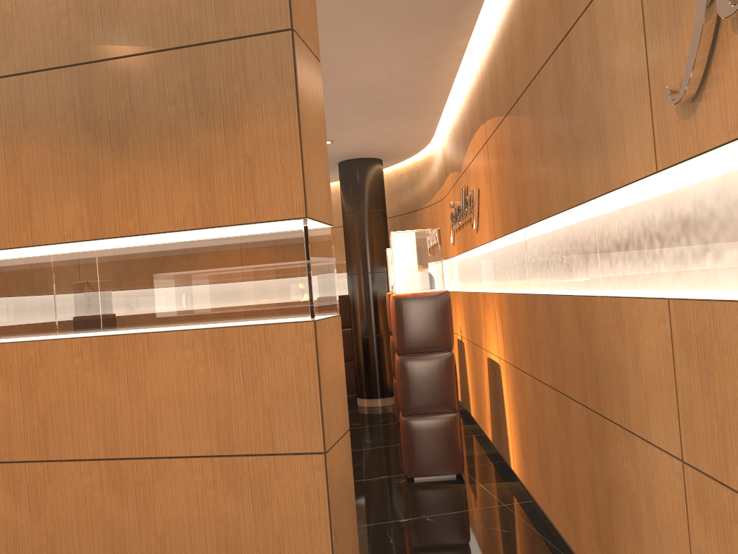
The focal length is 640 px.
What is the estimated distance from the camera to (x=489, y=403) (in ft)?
18.6

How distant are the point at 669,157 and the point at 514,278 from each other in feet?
7.79

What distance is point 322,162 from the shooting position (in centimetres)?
279

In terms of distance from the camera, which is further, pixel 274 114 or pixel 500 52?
pixel 500 52

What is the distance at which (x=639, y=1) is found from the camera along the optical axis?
206 cm

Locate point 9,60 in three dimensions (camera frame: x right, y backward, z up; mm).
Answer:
(-1555, -2766, 937)

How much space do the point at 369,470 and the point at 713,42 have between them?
455 centimetres

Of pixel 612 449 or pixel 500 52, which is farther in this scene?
pixel 500 52

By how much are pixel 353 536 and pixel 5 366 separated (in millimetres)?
1677

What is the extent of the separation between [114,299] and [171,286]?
10.5 inches

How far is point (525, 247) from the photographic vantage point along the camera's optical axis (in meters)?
3.89

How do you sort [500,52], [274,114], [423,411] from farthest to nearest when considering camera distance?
[423,411]
[500,52]
[274,114]

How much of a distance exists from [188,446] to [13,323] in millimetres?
956

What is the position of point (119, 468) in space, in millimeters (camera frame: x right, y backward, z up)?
(-1035, -2656, -795)

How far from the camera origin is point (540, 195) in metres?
3.45

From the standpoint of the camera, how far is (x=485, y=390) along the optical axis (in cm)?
586

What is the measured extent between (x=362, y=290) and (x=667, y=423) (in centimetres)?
651

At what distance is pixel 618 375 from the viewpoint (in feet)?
8.22

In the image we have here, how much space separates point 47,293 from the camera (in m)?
2.73

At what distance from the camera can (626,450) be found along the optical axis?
8.16ft

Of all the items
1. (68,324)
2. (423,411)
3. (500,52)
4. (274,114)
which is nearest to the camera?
(274,114)

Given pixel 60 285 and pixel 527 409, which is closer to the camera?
pixel 60 285

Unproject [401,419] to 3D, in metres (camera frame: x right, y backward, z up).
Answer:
(0.26, -5.17, -1.15)
